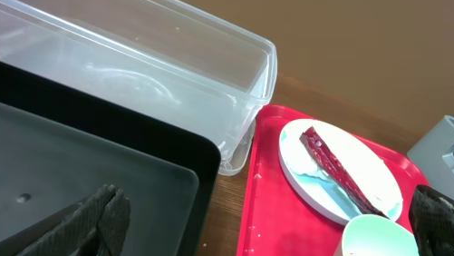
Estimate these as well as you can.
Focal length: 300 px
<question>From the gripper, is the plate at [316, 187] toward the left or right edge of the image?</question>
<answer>right</answer>
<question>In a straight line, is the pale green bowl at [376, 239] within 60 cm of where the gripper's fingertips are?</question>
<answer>yep</answer>
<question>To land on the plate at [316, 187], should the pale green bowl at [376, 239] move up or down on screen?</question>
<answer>up</answer>
